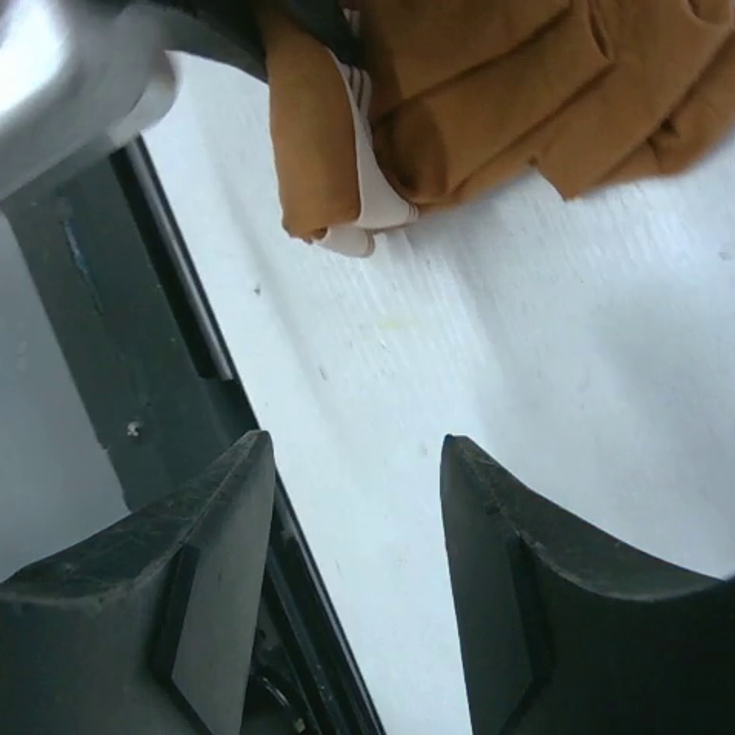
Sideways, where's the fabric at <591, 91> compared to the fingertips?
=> Should be 62 mm to the right.
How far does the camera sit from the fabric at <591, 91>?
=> Depth: 174 mm.
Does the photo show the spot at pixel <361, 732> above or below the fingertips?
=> In the photo, the spot at pixel <361, 732> is below the fingertips.
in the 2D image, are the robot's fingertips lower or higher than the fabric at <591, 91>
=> The robot's fingertips are lower in the 2D image.
